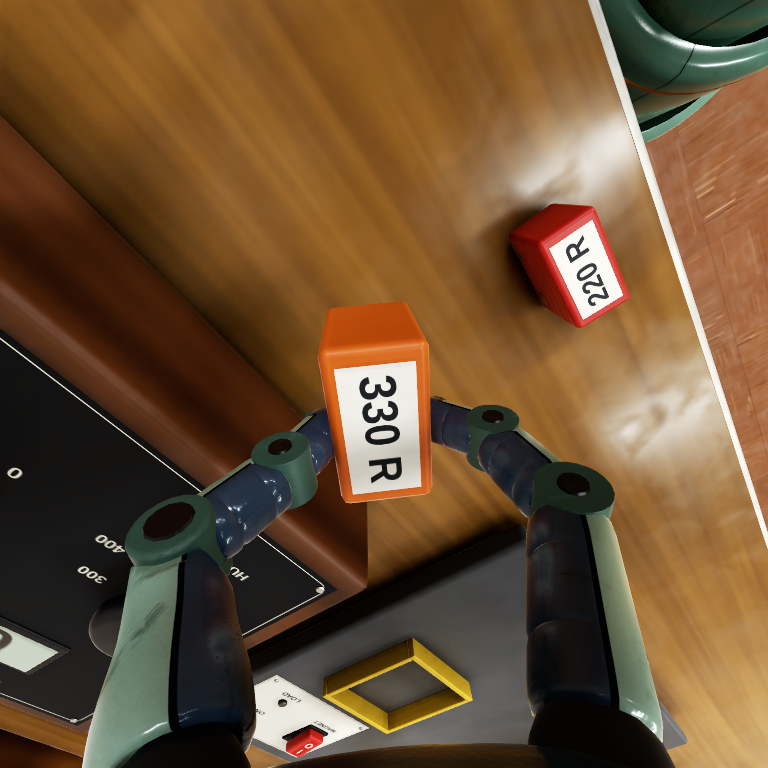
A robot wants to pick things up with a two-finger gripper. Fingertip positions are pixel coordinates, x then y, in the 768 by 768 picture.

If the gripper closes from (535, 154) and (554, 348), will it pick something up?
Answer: Yes

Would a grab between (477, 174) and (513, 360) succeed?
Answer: No

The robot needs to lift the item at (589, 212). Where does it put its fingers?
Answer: [[507, 292], [605, 227]]

